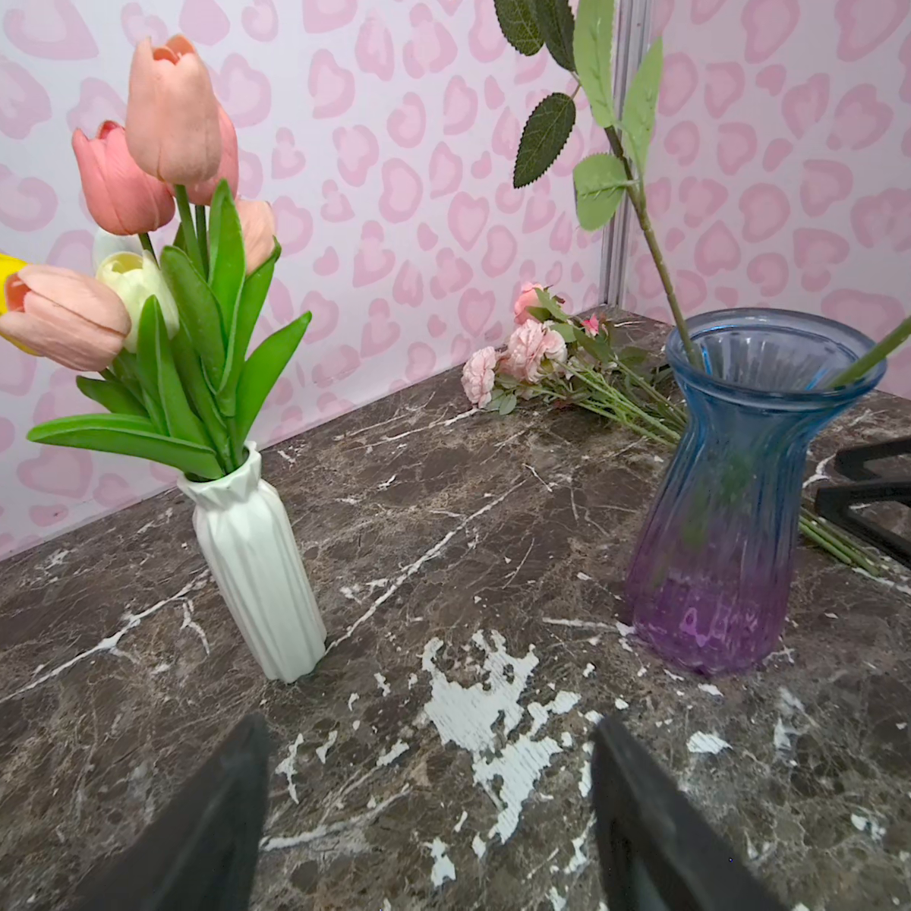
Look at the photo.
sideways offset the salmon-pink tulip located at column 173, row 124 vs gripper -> left: 92 millimeters
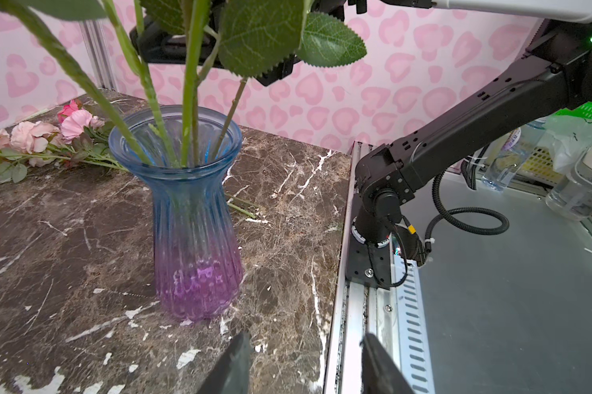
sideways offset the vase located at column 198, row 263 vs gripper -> left: 108 millimeters
